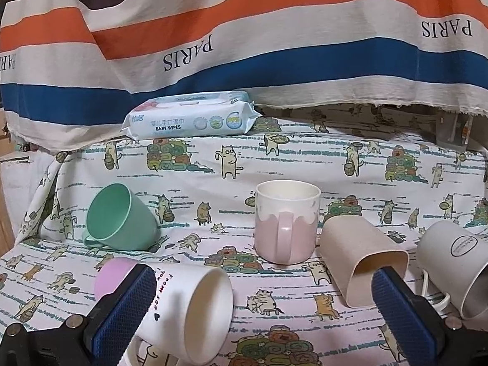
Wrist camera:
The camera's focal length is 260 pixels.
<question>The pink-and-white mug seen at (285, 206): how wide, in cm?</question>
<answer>Roughly 7.6 centimetres.</answer>
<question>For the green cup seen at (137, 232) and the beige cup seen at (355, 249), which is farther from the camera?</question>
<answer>The green cup.</answer>
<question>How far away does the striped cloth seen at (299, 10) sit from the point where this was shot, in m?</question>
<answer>Roughly 0.352 metres.</answer>
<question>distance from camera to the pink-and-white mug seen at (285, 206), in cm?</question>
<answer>Roughly 29.1 centimetres.</answer>
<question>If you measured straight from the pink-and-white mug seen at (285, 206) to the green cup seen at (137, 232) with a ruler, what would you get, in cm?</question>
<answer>Roughly 20.9 centimetres.</answer>
